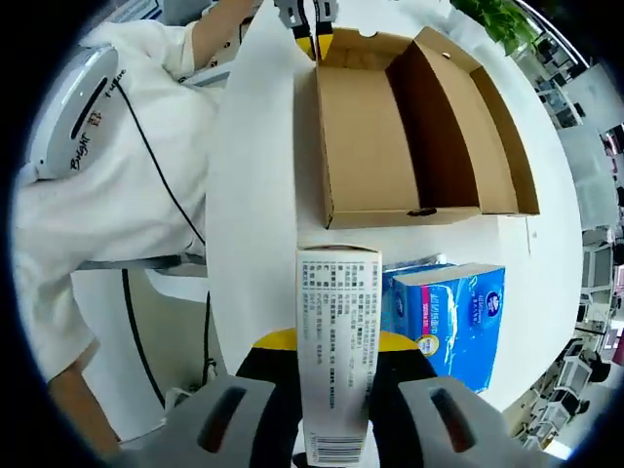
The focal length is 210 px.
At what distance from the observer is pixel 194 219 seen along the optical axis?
0.289 meters

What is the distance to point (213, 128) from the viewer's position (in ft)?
0.817

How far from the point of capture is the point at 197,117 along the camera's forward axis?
24.0 centimetres

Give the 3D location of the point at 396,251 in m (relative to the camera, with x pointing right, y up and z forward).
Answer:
(0.086, -0.017, 0.248)

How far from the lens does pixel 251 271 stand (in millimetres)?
234

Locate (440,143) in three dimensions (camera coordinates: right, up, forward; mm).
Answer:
(143, 119, 214)

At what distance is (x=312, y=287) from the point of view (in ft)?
0.220

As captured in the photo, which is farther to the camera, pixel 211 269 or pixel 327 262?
pixel 211 269

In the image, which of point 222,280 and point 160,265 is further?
point 160,265

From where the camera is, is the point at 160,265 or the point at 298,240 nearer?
the point at 298,240

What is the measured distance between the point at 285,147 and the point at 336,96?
0.119 m

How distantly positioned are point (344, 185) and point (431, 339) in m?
0.194

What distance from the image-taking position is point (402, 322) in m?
0.140

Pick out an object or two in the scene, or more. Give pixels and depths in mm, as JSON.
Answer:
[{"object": "shoe box", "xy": [375, 128], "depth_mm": 257}, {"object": "table", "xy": [263, 195], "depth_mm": 243}, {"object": "blue tissue pack", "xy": [454, 317], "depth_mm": 119}, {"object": "white printed pack", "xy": [335, 312], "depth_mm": 66}]

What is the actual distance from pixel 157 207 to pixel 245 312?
0.675 ft

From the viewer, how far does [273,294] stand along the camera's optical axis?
0.766ft

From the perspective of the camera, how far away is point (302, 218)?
24.4cm

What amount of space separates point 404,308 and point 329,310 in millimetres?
93
